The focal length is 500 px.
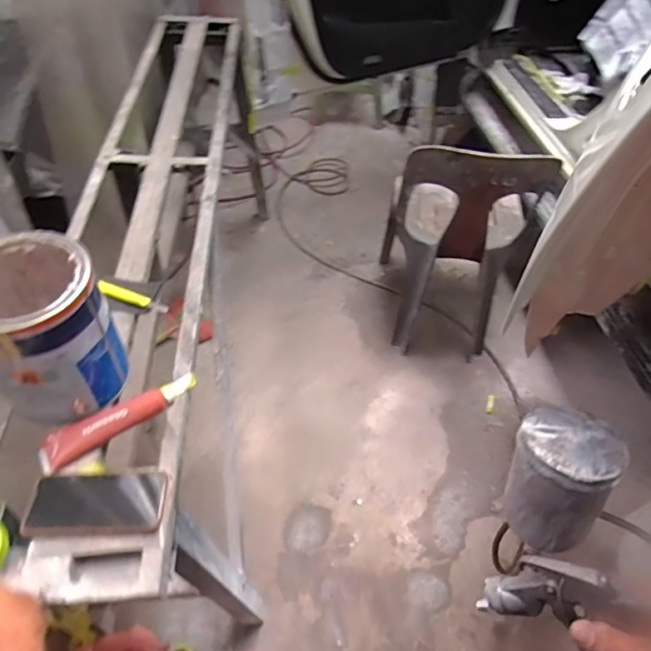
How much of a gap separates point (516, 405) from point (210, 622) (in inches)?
44.73

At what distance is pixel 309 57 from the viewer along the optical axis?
172.9 cm

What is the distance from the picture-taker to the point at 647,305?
1303mm

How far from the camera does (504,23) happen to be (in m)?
2.044

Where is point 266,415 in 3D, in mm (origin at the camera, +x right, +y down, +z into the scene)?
(-189, 291, 1611)

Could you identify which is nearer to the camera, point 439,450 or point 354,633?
point 354,633

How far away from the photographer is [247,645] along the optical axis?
1213 millimetres

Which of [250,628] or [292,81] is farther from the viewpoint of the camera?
[292,81]

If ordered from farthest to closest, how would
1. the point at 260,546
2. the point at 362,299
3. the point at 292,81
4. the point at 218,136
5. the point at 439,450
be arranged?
the point at 362,299, the point at 292,81, the point at 439,450, the point at 260,546, the point at 218,136

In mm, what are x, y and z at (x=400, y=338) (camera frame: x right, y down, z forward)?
(263, 46, 1769)

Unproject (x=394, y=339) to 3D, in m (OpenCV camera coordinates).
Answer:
(0.248, 0.050, 1.811)

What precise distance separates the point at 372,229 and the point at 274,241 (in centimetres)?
45.9

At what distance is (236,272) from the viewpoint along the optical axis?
2.098 meters

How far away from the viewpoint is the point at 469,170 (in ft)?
3.973

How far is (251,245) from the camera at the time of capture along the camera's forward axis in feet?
7.204

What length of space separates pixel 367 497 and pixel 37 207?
1570 millimetres

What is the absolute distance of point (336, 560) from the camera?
1.345m

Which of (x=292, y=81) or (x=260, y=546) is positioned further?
(x=292, y=81)

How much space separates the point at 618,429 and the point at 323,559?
1146mm

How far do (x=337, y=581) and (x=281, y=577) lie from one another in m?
0.148

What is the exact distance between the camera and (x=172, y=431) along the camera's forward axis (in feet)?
2.264

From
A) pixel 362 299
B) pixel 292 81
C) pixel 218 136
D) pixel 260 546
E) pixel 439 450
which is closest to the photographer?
pixel 218 136

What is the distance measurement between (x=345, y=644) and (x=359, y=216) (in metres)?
1.776
